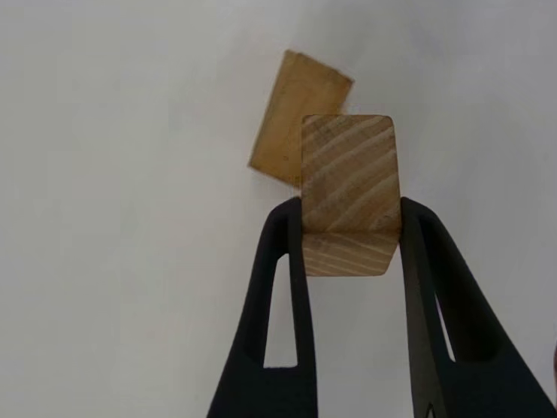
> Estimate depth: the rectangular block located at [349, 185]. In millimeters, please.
122 mm.
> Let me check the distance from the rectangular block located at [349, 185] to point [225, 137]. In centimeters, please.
The distance is about 17.0 cm.
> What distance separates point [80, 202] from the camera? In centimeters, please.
It's roughly 29.4 cm from the lens.
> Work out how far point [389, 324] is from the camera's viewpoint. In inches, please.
The camera is 12.1 in from point [389, 324].
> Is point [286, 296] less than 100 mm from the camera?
No.
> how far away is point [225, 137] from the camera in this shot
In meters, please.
Maybe 0.281 m.
